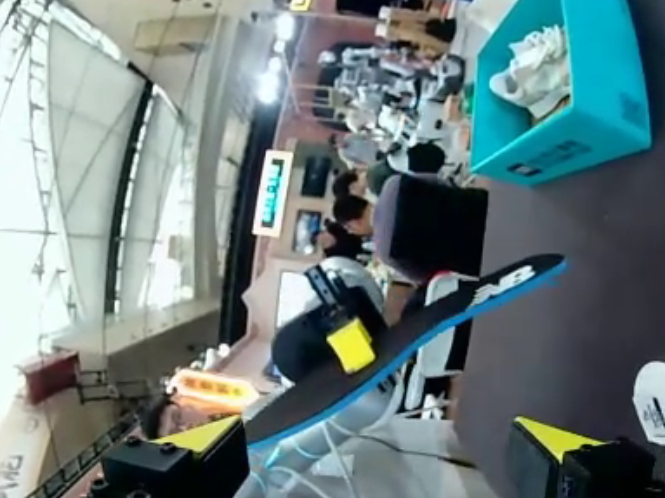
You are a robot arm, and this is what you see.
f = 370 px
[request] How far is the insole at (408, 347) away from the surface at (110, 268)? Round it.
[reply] The distance is about 651 centimeters.
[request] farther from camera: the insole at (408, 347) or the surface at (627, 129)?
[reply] I'd go with the surface at (627, 129).
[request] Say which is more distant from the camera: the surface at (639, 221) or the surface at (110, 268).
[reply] The surface at (110, 268) is farther.
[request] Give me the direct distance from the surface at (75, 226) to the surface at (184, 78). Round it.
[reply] approx 329 centimeters
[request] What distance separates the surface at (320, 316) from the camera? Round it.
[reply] Somewhere near 34 centimeters.
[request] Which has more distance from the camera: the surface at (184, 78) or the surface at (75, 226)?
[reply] My answer is the surface at (184, 78).
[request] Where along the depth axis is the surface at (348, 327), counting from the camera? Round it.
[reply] Somewhere near 26 centimeters.
